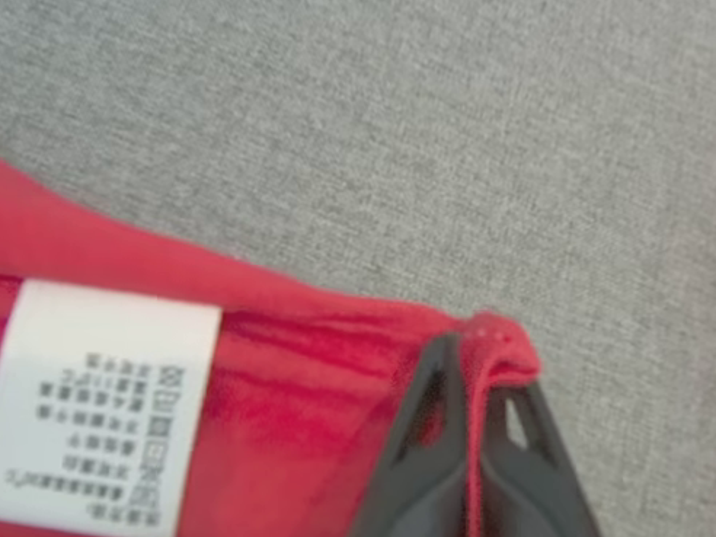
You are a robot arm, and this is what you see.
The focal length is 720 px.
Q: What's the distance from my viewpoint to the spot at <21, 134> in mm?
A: 142 mm
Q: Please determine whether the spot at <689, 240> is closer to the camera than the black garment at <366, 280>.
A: Can't see any black garment
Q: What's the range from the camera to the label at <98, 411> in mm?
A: 95 mm
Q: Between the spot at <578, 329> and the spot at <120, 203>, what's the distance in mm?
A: 95 mm
